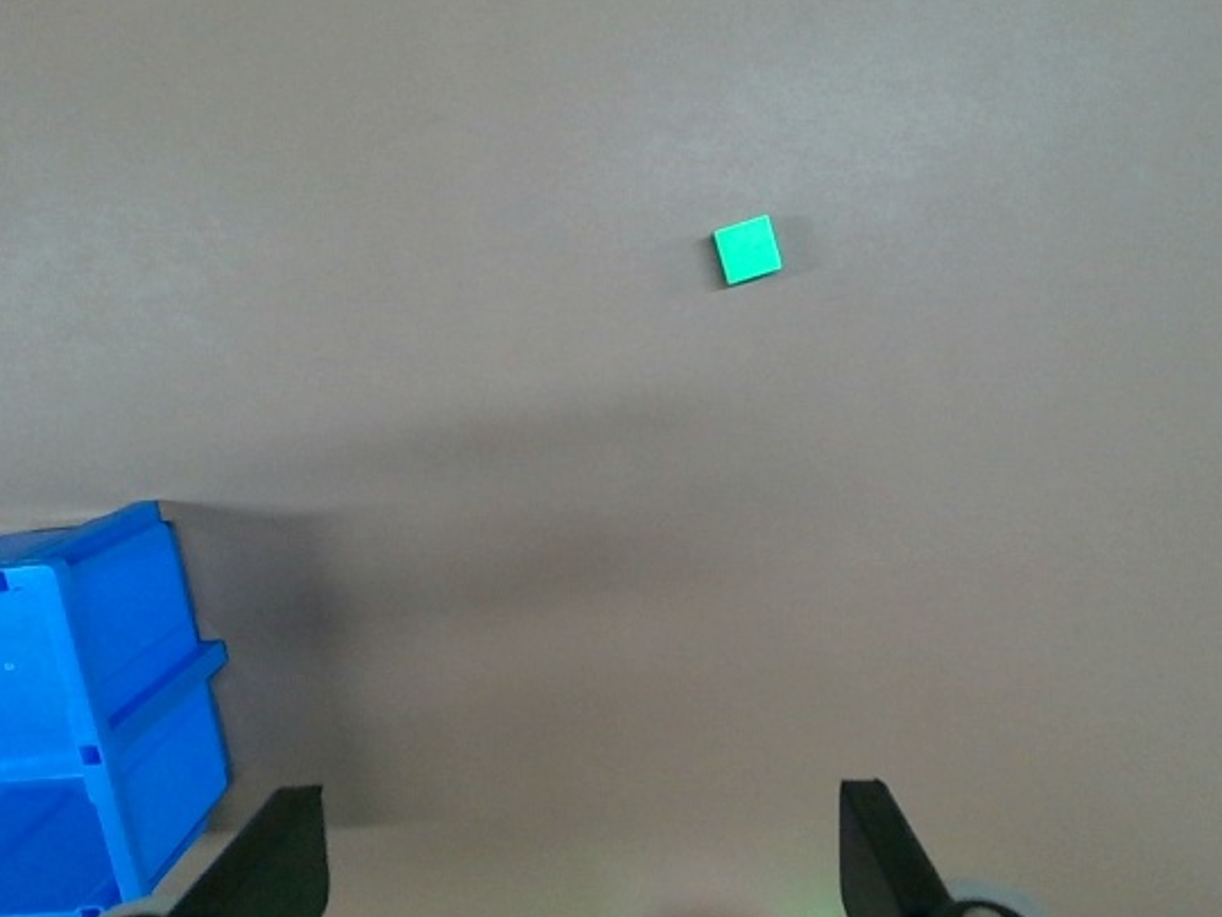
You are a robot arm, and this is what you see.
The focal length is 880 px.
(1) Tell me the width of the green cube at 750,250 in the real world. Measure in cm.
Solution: My estimate is 3.7 cm.
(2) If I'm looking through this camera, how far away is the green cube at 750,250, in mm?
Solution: 557 mm.
